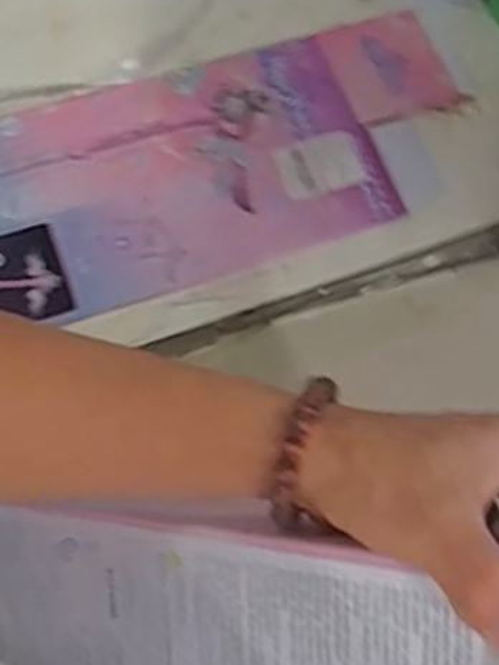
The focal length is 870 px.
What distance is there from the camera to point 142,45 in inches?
31.54

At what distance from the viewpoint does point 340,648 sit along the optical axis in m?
0.32

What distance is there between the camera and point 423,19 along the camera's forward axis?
841 millimetres

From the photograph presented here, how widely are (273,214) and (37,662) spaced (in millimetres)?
428

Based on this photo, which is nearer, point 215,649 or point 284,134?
point 215,649

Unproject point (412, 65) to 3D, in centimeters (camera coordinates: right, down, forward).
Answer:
(14.7, -23.7, 81.1)

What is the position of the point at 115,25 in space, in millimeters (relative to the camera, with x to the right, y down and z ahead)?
(-117, -268, 810)

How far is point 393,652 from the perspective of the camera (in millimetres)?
302

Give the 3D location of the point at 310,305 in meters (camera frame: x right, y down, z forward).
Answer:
(0.049, -0.019, 0.705)

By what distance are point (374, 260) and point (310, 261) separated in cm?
5.4

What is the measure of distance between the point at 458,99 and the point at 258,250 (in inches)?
9.44

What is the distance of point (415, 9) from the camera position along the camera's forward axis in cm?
84.7

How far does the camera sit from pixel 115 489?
0.33m

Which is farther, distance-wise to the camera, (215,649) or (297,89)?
(297,89)

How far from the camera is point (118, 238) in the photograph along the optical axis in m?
0.72

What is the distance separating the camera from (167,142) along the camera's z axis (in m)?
0.76

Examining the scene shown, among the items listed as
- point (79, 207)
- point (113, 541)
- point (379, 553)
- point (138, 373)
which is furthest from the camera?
point (79, 207)

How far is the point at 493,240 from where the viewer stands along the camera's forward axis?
739 mm

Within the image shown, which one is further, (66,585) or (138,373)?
(66,585)

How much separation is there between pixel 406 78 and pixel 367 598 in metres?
0.60

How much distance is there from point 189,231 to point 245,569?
0.42 meters

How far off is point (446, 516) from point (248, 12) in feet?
2.15

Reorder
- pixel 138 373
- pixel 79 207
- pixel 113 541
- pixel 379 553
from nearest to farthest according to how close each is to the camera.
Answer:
pixel 379 553
pixel 138 373
pixel 113 541
pixel 79 207
